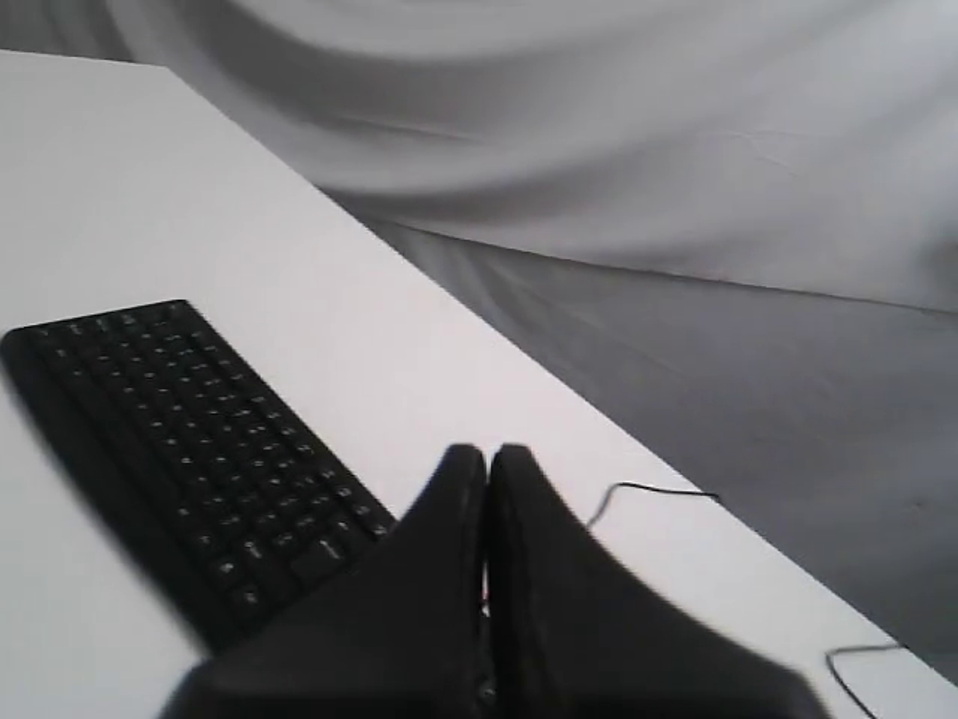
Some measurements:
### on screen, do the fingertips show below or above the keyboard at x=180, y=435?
below

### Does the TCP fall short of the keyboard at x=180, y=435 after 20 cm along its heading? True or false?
true

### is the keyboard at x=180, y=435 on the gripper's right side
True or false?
false

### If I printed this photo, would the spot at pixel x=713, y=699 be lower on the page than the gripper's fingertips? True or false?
true

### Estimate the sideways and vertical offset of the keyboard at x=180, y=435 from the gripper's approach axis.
19.4 cm left, then 16.3 cm down

